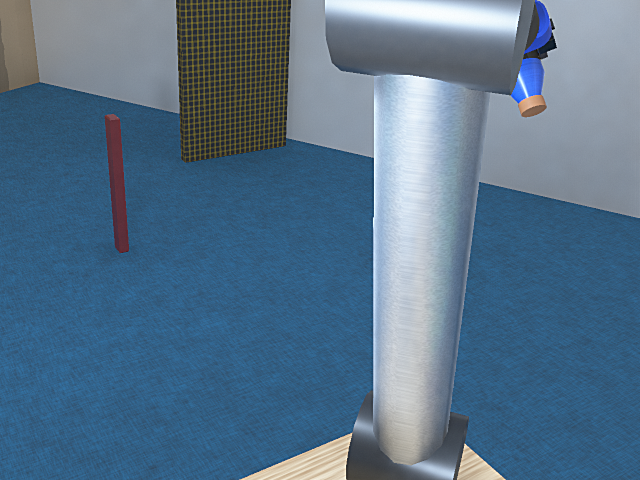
1. Can you tell how far the surface at <334, 105> is from the camera?
[A] 342.0 cm
[B] 1598.8 cm
[C] 158.2 cm
[D] 739.4 cm
A
2. How much distance separates the camera from the surface at <541, 146>?
[A] 305.3 cm
[B] 154.3 cm
A
3. I'm trying to figure out if the surface at <445, 442> or the surface at <510, 298> is closer to the camera. Which?
[A] the surface at <510, 298>
[B] the surface at <445, 442>
B
4. Any idea how far the surface at <510, 298> is from the surface at <334, 105>?
[A] 143.3 cm
[B] 300.2 cm
A
5. Depth of the surface at <417, 460> from the viewer?
[A] 58.6 cm
[B] 92.4 cm
A
6. Which has the larger depth value, the surface at <335, 451> or the surface at <468, 250>?
[A] the surface at <468, 250>
[B] the surface at <335, 451>
B
